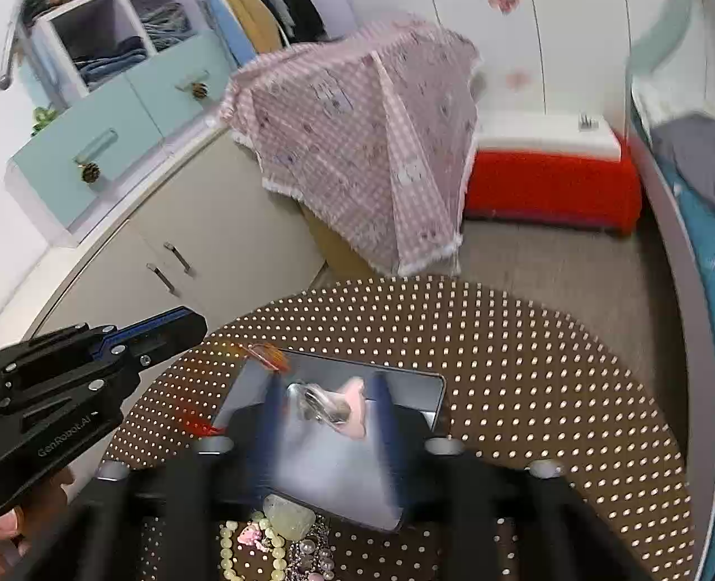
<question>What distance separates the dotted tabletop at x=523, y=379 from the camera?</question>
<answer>23.2 cm</answer>
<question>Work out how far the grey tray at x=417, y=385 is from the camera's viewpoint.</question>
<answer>19.0 cm</answer>
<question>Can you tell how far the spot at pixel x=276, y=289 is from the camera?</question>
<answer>113.9 cm</answer>
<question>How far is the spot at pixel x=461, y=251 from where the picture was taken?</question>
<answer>129.3 cm</answer>
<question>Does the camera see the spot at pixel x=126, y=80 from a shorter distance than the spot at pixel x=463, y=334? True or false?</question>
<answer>false</answer>
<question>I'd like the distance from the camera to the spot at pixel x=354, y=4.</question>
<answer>105.5 cm</answer>
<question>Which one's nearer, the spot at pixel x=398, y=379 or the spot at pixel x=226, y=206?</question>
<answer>the spot at pixel x=398, y=379</answer>
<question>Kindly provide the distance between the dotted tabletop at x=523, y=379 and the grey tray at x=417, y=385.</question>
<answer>10.1 cm</answer>
